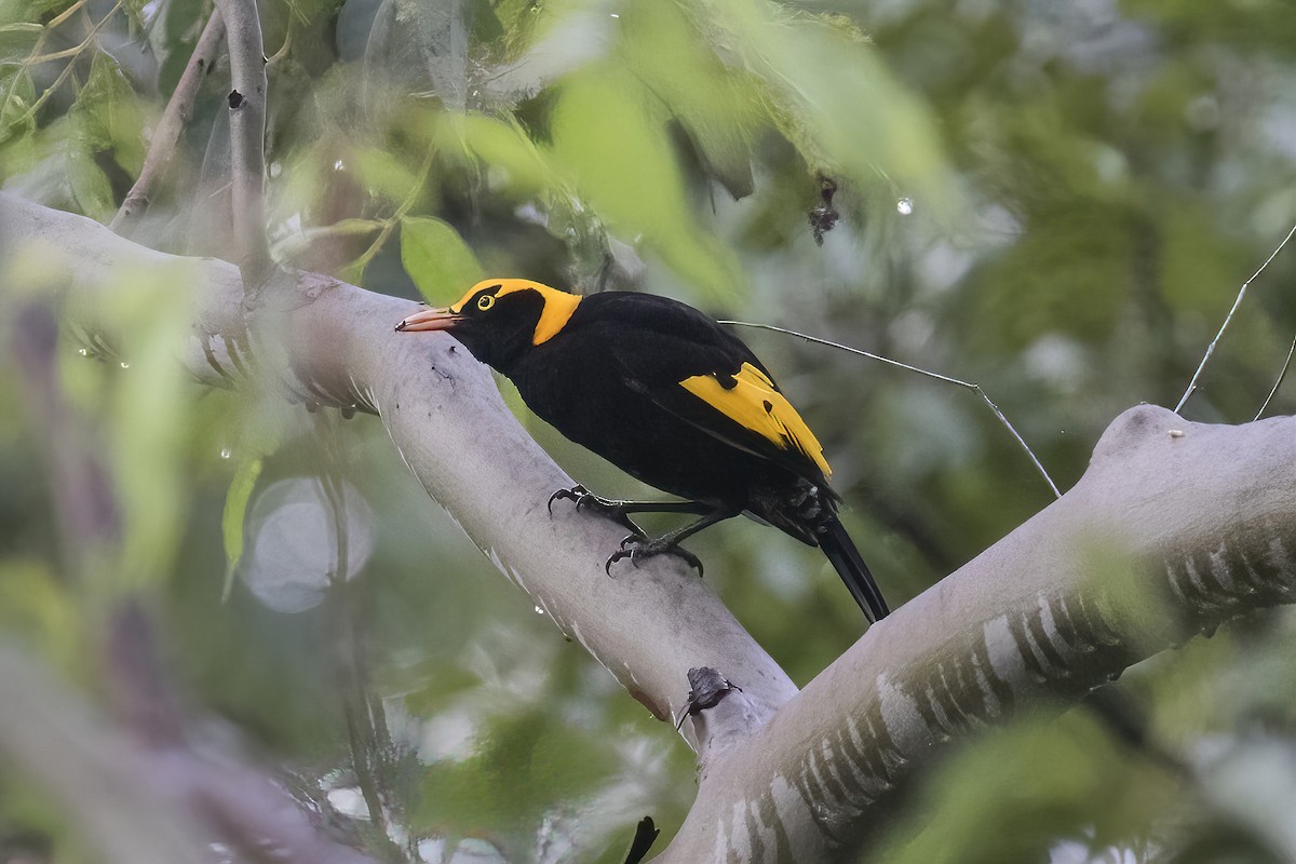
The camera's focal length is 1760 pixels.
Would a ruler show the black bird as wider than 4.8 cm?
yep

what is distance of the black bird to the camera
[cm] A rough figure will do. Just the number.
75

